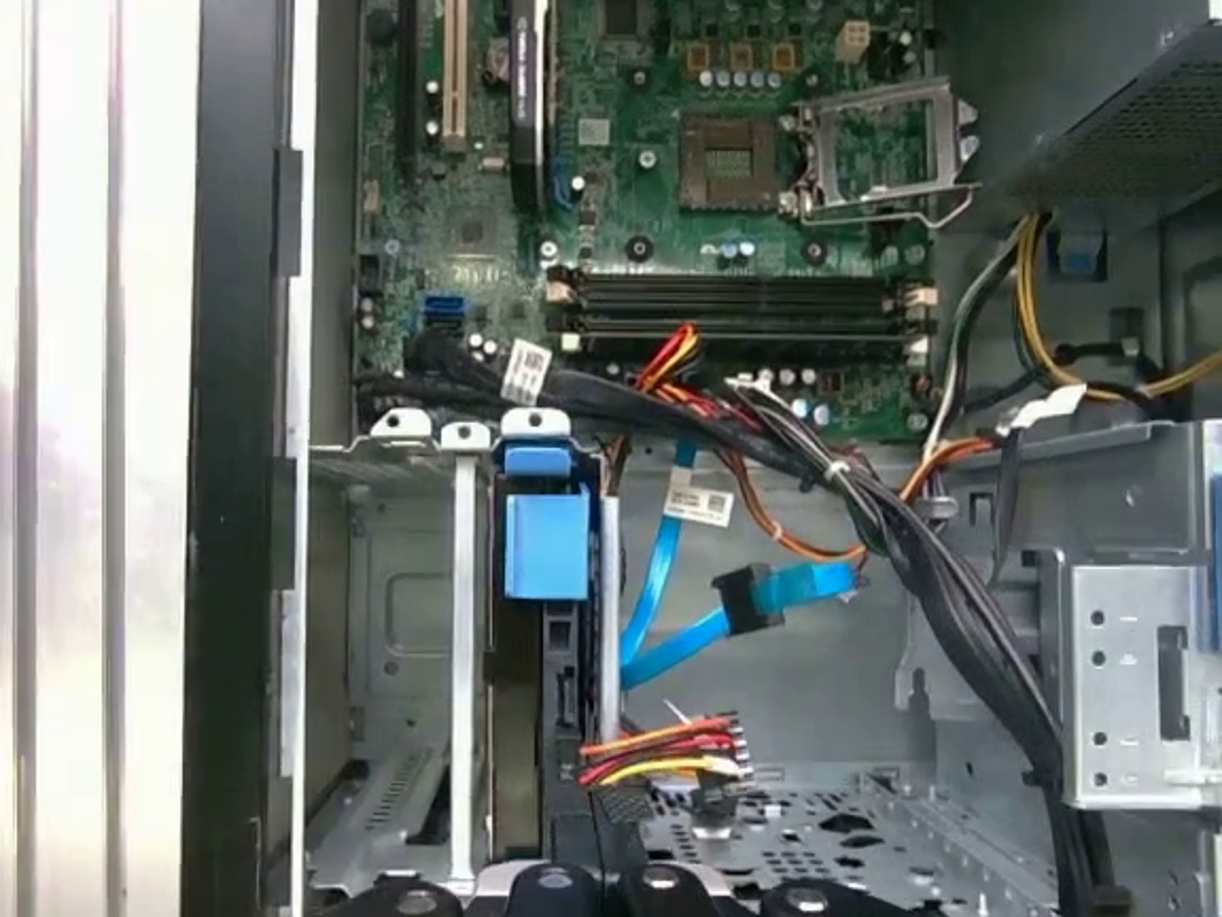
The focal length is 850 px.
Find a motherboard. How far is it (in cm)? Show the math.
Position in the image: (597, 170)
Opposite edges: (362, 196), (922, 211)
Apparent size = √((922 - 362)² + (211 - 196)²) = 560 px
Actual size ≈ 23.5 cm
Depth = focal length × actual size / apparent size = 850 × 23.5 / 560 = 35.7 cm
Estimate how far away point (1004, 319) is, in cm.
36.6
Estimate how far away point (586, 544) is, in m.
0.216
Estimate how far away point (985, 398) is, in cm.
36.4
